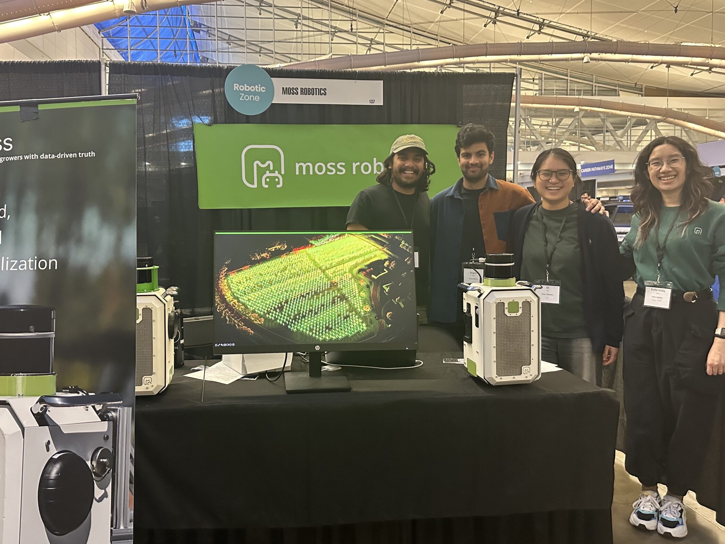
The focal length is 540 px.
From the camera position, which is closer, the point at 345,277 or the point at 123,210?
the point at 123,210

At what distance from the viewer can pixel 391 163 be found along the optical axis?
281cm

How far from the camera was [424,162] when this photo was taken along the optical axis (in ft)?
9.04

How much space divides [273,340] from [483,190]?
1.46m

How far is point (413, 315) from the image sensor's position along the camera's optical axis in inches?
76.0

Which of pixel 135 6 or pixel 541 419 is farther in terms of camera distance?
pixel 135 6

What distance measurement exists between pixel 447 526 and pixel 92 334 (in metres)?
1.26

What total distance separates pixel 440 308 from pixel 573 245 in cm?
71

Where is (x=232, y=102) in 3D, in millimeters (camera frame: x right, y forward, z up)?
(-696, 2817, 904)

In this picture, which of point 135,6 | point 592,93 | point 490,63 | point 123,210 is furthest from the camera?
point 592,93

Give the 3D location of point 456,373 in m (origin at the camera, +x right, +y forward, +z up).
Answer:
(0.34, 2.02, -0.37)

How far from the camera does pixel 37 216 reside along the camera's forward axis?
1.17 m

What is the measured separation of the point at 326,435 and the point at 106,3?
6.42 metres

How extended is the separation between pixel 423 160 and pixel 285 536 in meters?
1.83

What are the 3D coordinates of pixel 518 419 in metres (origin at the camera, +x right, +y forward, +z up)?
(0.49, 1.76, -0.47)

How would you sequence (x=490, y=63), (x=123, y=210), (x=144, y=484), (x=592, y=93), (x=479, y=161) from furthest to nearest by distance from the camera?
(x=592, y=93) > (x=490, y=63) > (x=479, y=161) > (x=144, y=484) > (x=123, y=210)

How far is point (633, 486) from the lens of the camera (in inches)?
118

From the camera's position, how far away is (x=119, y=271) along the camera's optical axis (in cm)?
116

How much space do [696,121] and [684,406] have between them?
528 inches

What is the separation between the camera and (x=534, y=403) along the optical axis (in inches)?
69.7

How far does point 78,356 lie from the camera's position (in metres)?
1.15

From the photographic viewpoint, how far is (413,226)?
9.09ft

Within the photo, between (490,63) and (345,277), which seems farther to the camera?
(490,63)
